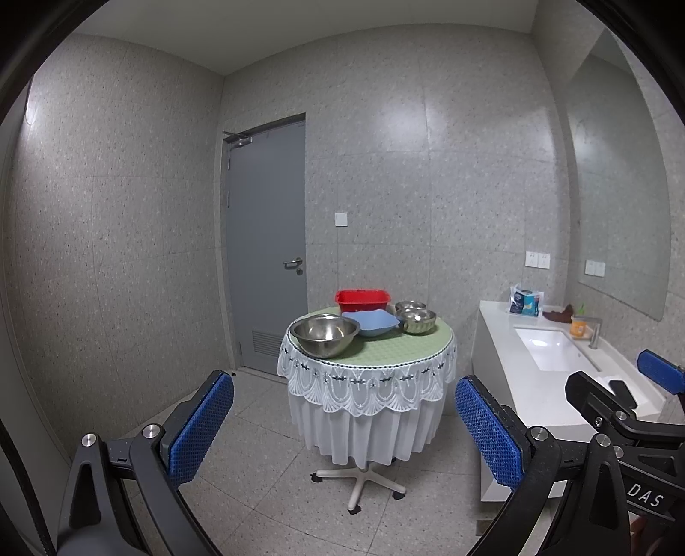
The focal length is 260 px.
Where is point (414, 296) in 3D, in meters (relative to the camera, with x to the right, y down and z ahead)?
(0.424, -0.006, 1.611)

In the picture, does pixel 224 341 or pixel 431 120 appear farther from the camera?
pixel 224 341

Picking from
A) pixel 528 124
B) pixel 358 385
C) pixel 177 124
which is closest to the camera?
pixel 358 385

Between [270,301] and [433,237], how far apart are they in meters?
1.36

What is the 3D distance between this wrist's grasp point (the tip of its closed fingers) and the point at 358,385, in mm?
604

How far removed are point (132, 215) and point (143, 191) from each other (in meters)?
0.20

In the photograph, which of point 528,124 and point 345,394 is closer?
point 345,394

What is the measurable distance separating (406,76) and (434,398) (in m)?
1.88

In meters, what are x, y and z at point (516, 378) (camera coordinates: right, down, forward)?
(0.503, 0.238, 0.655)

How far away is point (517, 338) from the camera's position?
939 millimetres

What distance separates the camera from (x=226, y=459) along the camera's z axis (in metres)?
1.27

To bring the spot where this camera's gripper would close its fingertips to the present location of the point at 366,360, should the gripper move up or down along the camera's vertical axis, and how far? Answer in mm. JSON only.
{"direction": "down", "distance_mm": 137}

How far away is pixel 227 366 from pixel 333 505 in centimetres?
184.2

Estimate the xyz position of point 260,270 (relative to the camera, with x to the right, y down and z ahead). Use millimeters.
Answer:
(-683, -223, 2125)

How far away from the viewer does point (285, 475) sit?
1.20m

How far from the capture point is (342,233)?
68.07 inches

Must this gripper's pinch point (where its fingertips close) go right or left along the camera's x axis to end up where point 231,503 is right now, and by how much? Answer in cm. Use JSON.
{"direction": "left", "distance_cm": 56.0}

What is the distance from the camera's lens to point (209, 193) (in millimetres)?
2059

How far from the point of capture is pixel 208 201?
2.06 meters

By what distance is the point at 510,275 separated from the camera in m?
1.35

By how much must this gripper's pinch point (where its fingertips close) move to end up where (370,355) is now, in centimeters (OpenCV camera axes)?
(7.2, 13.0, 62.9)

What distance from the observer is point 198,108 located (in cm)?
171.4

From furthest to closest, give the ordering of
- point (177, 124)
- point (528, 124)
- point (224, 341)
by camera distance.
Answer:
point (224, 341)
point (177, 124)
point (528, 124)

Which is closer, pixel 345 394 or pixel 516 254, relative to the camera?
pixel 345 394

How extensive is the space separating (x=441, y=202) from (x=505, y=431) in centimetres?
157.7

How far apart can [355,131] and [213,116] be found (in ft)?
4.81

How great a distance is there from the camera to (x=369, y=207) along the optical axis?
162.2 centimetres
